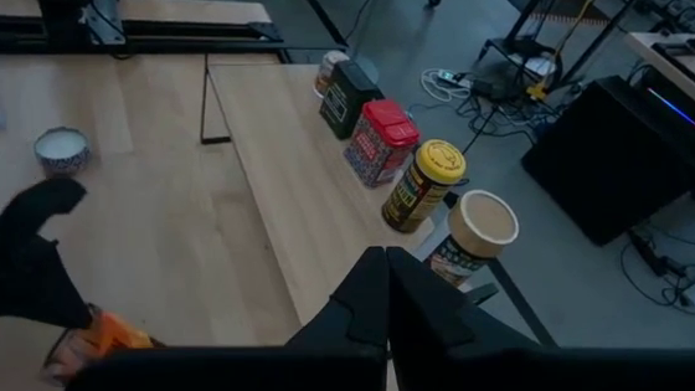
1. how far apart the surface at (144,267) and the surface at (545,16)
3357 millimetres
2. What's the as-the-crow-flies distance from the surface at (480,257) to the surface at (665,16)?
3374 millimetres
3. Depth reading at the surface at (665,16)?
2717 millimetres
4. Need depth of the surface at (75,281) from the camera.
461 millimetres
